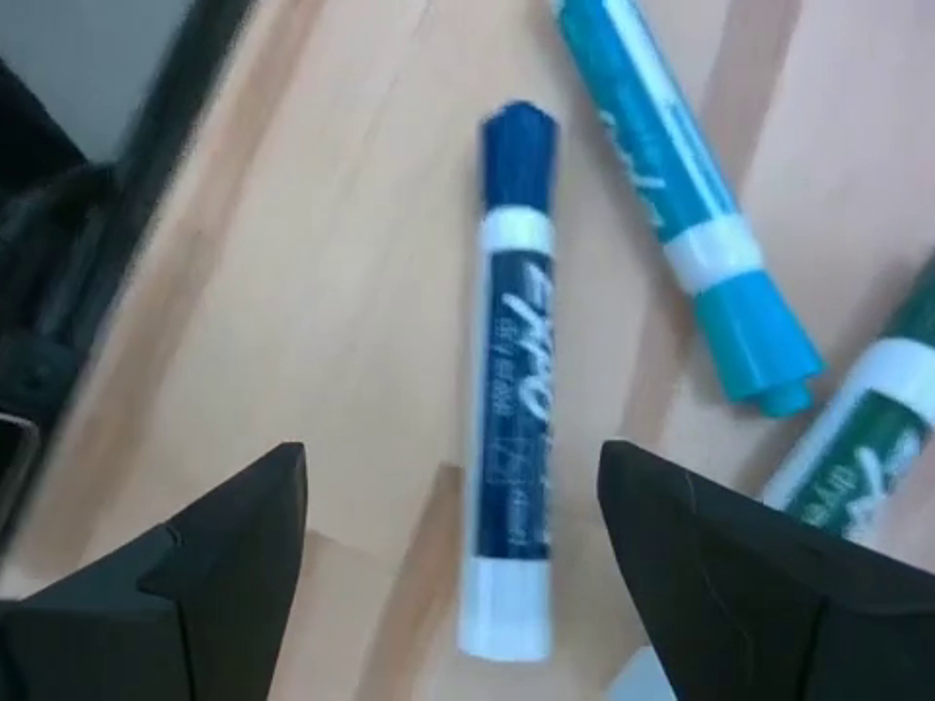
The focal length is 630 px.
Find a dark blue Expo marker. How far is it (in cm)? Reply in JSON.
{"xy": [517, 370], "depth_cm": 13.0}
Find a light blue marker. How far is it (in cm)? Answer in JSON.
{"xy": [682, 185], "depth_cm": 13.2}
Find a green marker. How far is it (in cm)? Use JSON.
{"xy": [895, 380], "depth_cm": 11.7}
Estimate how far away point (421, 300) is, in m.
0.15
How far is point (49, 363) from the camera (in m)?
0.17
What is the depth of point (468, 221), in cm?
15.6
